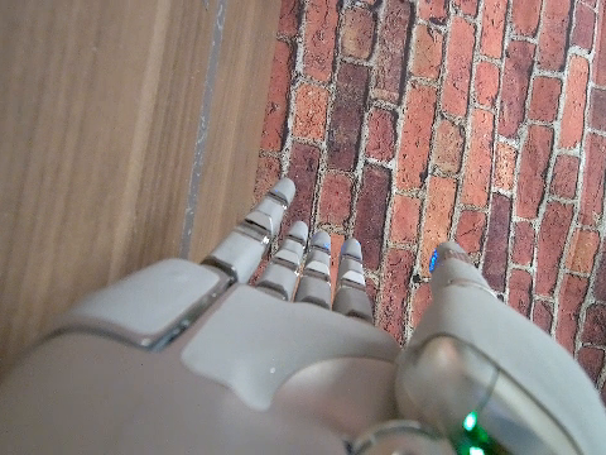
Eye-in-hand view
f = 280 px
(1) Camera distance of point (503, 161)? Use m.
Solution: 0.522 meters.
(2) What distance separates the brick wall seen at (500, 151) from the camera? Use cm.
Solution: 52.2 centimeters.
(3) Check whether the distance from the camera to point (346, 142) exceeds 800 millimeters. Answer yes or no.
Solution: No.
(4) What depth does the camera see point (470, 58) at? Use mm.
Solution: 518 millimeters.
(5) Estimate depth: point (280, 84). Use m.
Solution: 0.514 meters.
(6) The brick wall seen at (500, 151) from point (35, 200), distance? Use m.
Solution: 0.654 meters.
